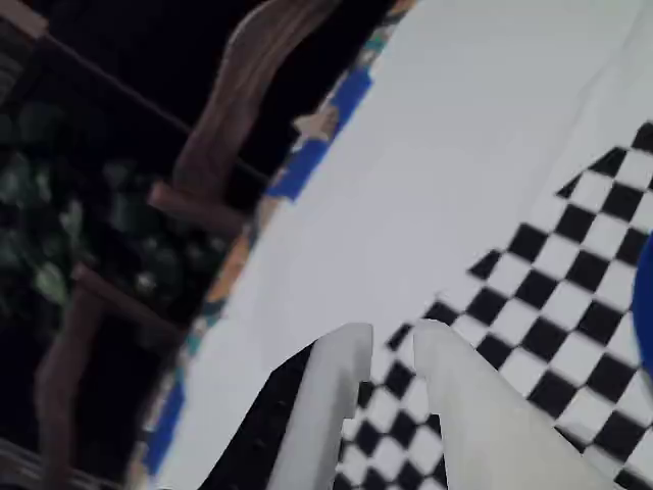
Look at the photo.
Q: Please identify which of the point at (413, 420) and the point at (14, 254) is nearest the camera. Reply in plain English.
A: Of the point at (413, 420) and the point at (14, 254), the shallower in depth is the point at (413, 420).
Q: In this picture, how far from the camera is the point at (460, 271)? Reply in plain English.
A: The camera depth at the point at (460, 271) is 296 mm.
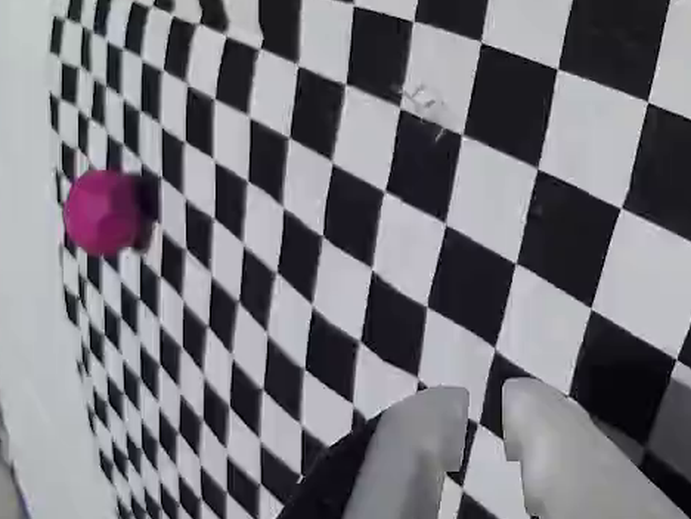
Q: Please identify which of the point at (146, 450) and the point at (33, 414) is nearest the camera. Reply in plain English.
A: Of the point at (146, 450) and the point at (33, 414), the shallower in depth is the point at (146, 450).
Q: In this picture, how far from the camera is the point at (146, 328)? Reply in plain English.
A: The camera depth at the point at (146, 328) is 324 mm.
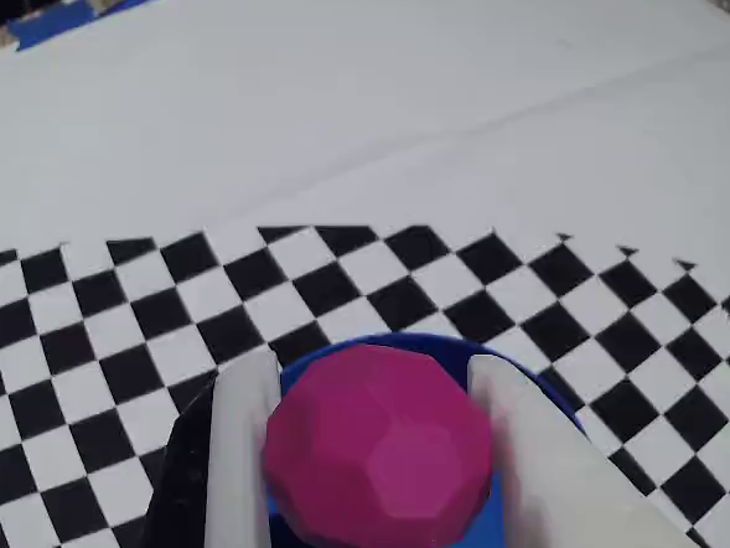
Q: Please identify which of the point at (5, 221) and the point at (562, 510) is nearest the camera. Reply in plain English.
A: Of the point at (5, 221) and the point at (562, 510), the shallower in depth is the point at (562, 510).
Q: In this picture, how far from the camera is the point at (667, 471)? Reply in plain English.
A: The camera depth at the point at (667, 471) is 198 mm.
